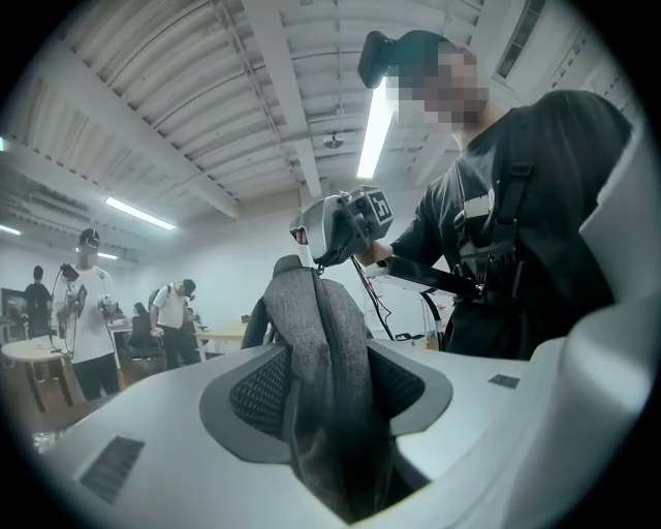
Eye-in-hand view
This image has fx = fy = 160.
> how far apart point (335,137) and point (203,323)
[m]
3.54 metres or so.
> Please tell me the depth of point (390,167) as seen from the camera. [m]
The camera is 2.35 metres from point (390,167).
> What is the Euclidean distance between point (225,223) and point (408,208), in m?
It comes to 3.42 metres.
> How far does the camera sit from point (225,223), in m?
Close to 2.68 metres.
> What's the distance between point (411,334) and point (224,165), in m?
About 3.71 metres, straight-line.
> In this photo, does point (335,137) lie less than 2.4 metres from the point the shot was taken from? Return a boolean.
true
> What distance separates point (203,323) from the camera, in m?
That's 2.39 metres.
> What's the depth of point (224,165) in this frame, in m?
1.74 metres, roughly.
